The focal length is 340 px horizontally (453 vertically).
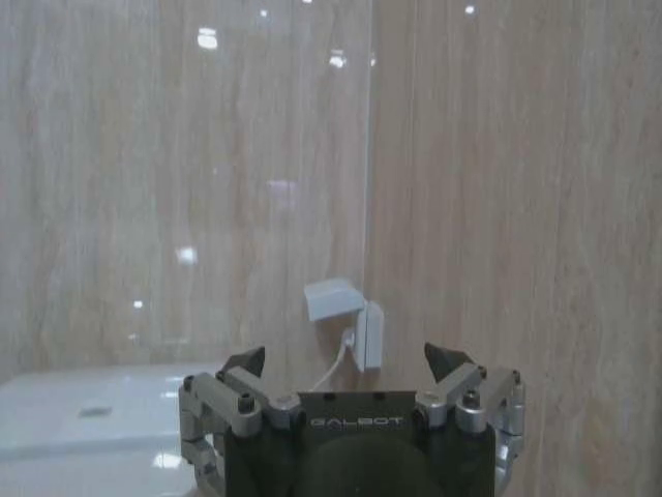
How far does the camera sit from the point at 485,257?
0.387 meters

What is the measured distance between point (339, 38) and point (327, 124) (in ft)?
0.485

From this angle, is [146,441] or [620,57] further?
[146,441]

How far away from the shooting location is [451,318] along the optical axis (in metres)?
0.462

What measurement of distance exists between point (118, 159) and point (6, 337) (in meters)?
0.324

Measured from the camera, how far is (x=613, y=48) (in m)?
0.241

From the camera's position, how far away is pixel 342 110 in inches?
29.11

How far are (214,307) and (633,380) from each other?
653 mm

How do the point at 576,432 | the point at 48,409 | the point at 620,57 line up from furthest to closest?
the point at 48,409 → the point at 576,432 → the point at 620,57

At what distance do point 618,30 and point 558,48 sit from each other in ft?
0.173

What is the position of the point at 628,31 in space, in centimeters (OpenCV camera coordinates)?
(20.5, -11.6, 23.1)

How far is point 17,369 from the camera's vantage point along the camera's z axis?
63.3cm

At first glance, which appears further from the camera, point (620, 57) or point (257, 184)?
point (257, 184)

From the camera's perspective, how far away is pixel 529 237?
0.321 m

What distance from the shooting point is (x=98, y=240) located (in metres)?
0.665

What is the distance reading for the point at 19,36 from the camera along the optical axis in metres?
0.641

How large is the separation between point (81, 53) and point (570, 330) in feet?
2.861

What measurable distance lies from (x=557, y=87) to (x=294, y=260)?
527 mm

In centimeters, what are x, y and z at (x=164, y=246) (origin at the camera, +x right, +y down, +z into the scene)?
(-34.7, -1.0, 68.4)

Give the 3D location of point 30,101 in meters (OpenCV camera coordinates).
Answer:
(-0.590, -0.221, 0.645)

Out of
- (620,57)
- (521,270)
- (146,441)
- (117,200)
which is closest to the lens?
(620,57)

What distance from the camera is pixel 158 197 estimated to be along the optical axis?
2.243 ft

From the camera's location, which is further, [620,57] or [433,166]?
[433,166]
